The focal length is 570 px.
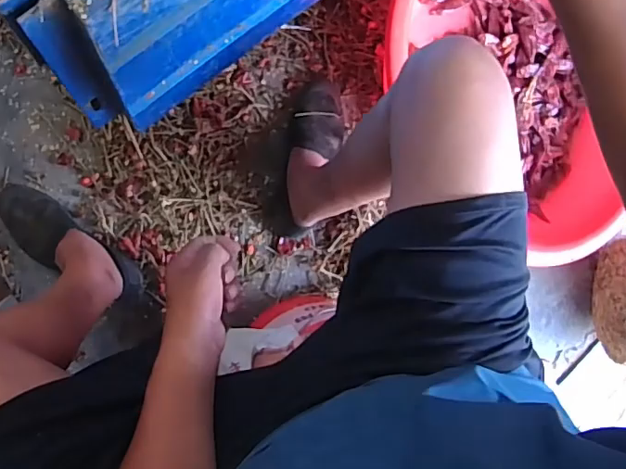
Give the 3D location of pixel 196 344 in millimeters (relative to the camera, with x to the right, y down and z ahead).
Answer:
(-101, 100, 498)

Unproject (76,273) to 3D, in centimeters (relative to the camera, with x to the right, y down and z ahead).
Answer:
(-33.6, 6.3, 77.1)

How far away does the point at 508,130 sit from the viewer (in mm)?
557

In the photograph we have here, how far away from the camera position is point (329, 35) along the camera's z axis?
3.275 feet

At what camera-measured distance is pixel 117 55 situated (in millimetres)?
446

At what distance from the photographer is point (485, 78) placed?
1.769 ft

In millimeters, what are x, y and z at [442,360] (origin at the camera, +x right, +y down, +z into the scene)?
(122, 118, 511)

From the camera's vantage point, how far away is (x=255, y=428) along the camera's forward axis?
0.495m

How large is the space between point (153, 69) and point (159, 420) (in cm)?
33.4

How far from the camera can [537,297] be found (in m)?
1.234

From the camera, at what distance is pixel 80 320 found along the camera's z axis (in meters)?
0.689

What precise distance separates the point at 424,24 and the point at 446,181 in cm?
63.3

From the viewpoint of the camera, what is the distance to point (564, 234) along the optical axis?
1.066m

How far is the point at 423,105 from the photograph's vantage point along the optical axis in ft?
1.815
